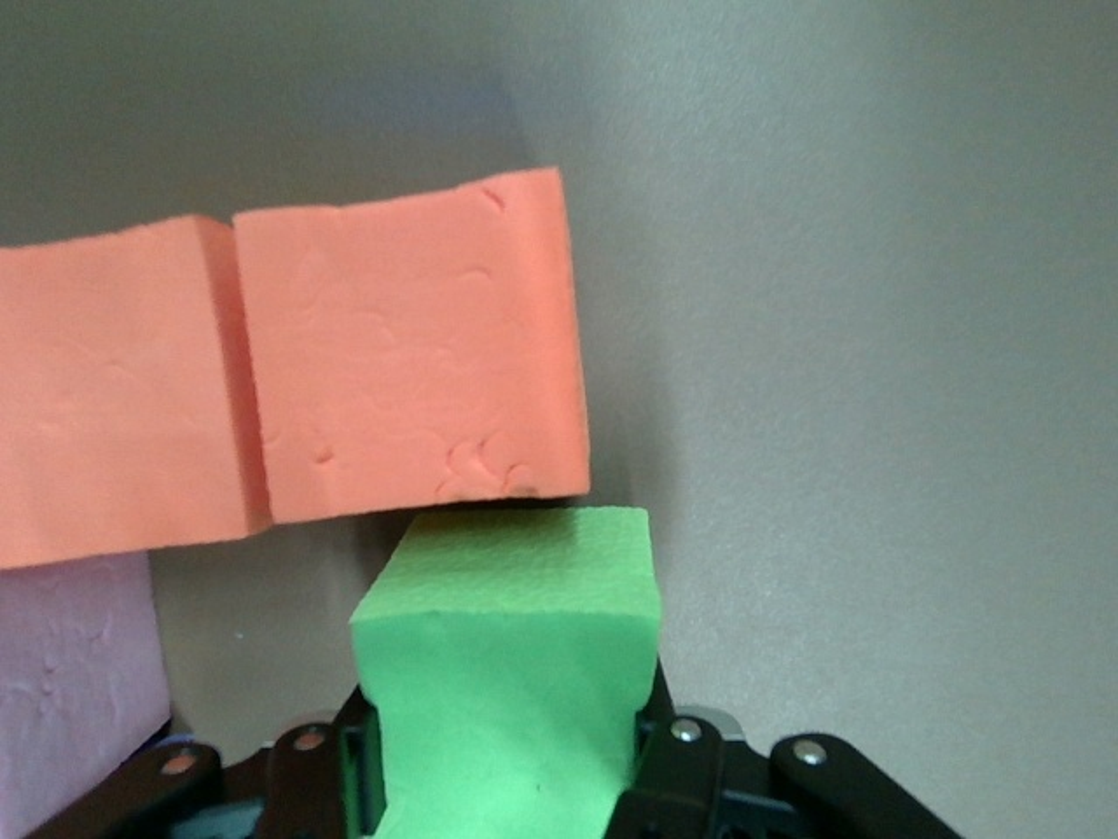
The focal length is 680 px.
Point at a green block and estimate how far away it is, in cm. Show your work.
Location: (507, 630)
Edges: (358, 672), (652, 672)
Size in pixels = 652 - 358 = 294 px
Physical size ~ 5.1 cm
Depth = focal length * physical size / size in pixels = 680 * 5.1 / 294 = 11.8 cm
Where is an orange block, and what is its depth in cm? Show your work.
Location: (413, 331)
Edges: (254, 370), (575, 329)
Size in pixels = sqrt((575 - 254)**2 + (370 - 329)**2) = 324 px
Physical size ~ 6.0 cm
Depth = focal length * physical size / size in pixels = 680 * 6.0 / 324 = 12.6 cm
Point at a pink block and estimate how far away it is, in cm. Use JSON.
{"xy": [82, 680], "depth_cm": 16.4}
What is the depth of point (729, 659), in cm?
19.0
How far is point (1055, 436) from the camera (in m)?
0.182
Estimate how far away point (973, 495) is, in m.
0.184
